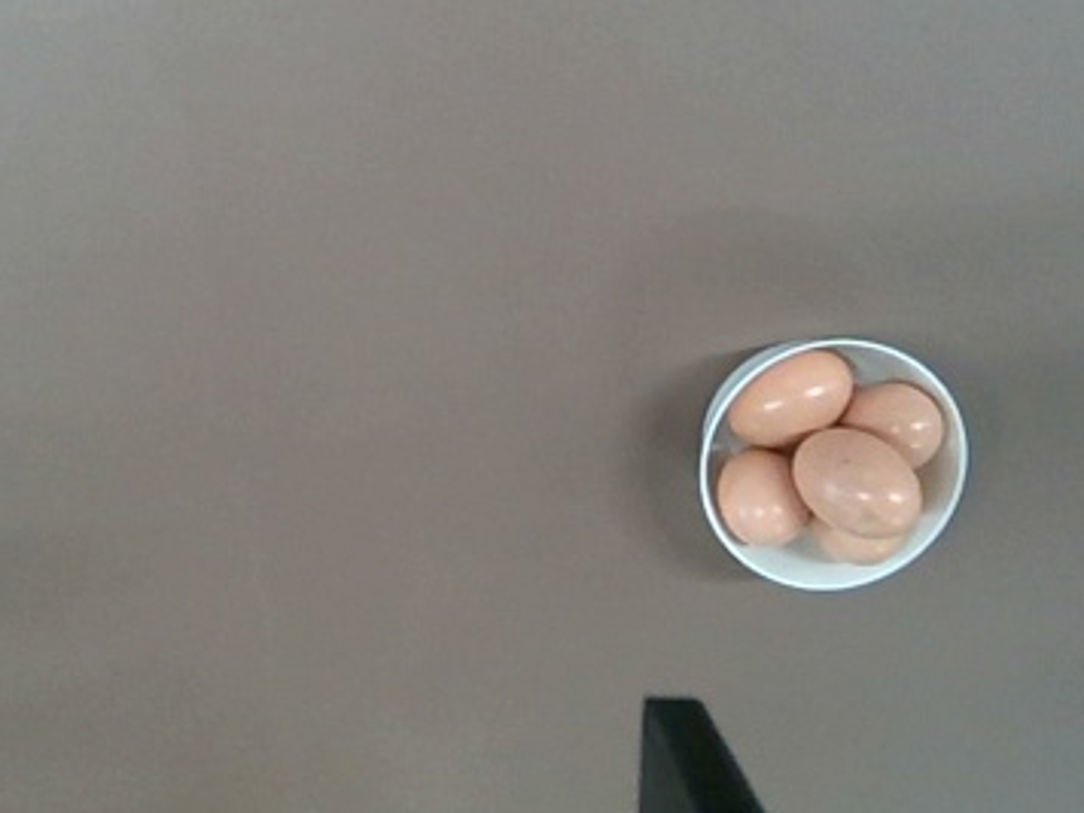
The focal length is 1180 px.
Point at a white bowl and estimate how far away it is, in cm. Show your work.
Position in the image: (796, 561)
Edges: (701, 464), (966, 464)
Size in the image = 966 − 701 = 265 px
Real size ≈ 11.7 cm
Depth = focal length × real size / size in the image = 1180 × 11.7 / 265 = 52.1 cm
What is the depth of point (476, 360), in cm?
57.0
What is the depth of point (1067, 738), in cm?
60.1
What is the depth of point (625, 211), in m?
0.553
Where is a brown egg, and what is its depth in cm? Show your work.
Position in the image: (857, 485)
Edges: (811, 438), (903, 530)
Size in the image = √((903 − 811)² + (530 − 438)²) = 130 px
Real size ≈ 5.2 cm
Depth = focal length × real size / size in the image = 1180 × 5.2 / 130 = 47.2 cm
